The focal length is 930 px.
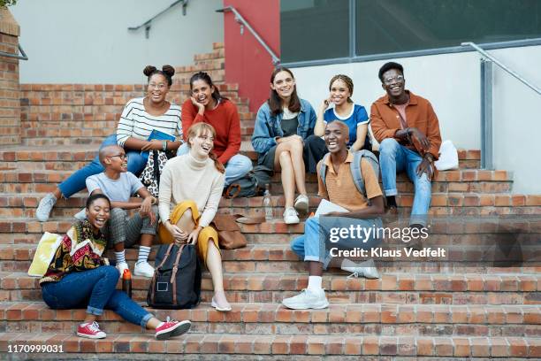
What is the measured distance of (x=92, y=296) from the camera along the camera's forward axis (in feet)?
21.0

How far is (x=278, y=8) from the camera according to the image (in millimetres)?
10469

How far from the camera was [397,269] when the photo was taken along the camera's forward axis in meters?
6.76

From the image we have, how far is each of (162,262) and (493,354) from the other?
2328 millimetres

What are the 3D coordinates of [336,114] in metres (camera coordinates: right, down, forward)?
(0.54, -0.54, 7.62)

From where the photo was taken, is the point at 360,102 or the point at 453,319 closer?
the point at 453,319

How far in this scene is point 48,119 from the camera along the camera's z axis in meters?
10.3

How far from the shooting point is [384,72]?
7395 mm

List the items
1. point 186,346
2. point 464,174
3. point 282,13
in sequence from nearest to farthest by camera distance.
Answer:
point 186,346
point 464,174
point 282,13

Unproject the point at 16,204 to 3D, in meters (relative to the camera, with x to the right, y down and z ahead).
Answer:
(-2.09, 0.20, 7.68)

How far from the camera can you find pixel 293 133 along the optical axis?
7668 millimetres

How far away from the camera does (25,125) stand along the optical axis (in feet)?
33.5

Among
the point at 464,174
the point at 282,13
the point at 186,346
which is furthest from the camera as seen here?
the point at 282,13

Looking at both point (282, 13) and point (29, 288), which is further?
point (282, 13)

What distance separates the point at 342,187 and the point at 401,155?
2.22ft

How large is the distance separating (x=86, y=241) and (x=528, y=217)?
3.32 metres

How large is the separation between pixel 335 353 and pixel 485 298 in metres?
1.16

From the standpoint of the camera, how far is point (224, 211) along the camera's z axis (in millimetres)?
7500

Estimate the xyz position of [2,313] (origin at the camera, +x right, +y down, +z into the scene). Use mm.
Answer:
(-1924, 954, 6691)

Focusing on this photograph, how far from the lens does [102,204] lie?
650 cm

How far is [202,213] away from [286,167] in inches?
30.7

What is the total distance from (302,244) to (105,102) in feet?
14.9
